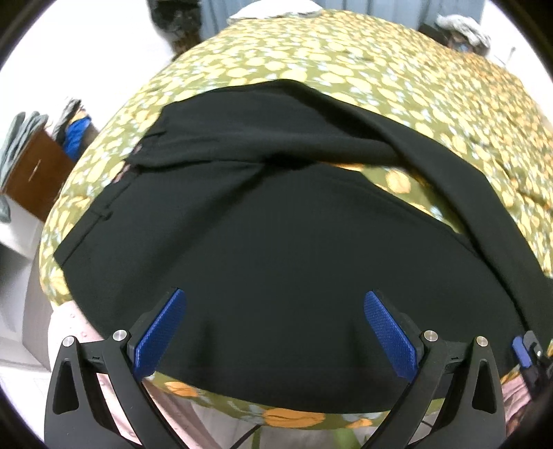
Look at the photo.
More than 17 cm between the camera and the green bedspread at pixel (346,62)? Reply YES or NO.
YES

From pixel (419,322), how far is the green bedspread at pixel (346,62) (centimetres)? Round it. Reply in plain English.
53 cm or so.

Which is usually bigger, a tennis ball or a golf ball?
A tennis ball.

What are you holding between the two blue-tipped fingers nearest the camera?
Nothing, they're open and empty.

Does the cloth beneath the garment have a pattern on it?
Yes, it does.

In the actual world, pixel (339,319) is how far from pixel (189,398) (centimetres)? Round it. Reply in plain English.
They're about 16 cm apart.

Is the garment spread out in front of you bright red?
No, it's black.

